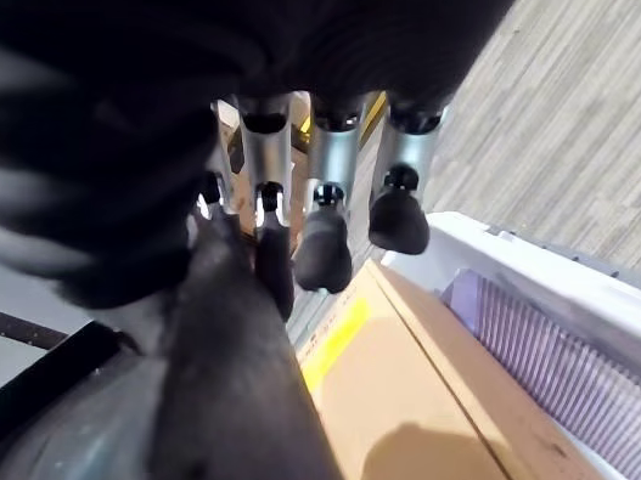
Nearer to camera: the spot at (494,424), or the spot at (213,363)?
Answer: The spot at (213,363).
Is the camera more than 7cm away from the spot at (348,147)? Answer yes or no.
Answer: Yes.
which is nearer, the spot at (591,383) or the spot at (158,393)
Answer: The spot at (158,393).
Need to know how much deeper the spot at (394,399) is than the spot at (341,261). In cm, please. A rough figure will do.
Answer: Approximately 15cm.
How far do you reckon the spot at (394,399) is from the spot at (213,363), in cm? A rough figure will do.
Answer: Approximately 22cm.
